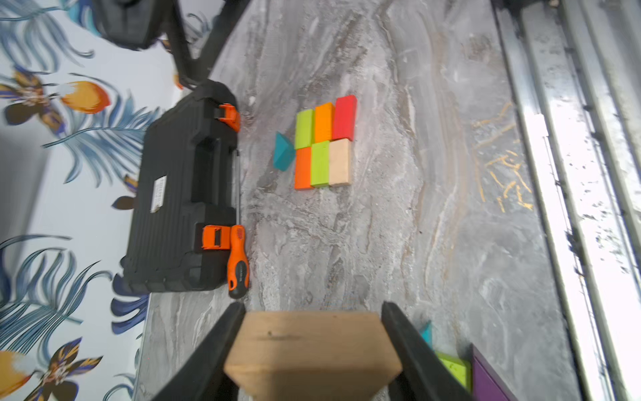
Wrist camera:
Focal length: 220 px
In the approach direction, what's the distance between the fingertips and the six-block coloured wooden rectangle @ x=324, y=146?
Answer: Approximately 10.0 in.
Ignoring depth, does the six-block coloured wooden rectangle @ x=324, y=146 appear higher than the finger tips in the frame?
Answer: Yes.
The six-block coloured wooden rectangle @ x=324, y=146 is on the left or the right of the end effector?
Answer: From what I can see, right.
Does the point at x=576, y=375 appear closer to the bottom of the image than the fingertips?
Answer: Yes.
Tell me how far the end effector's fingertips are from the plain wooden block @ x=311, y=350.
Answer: approx 1.2 in
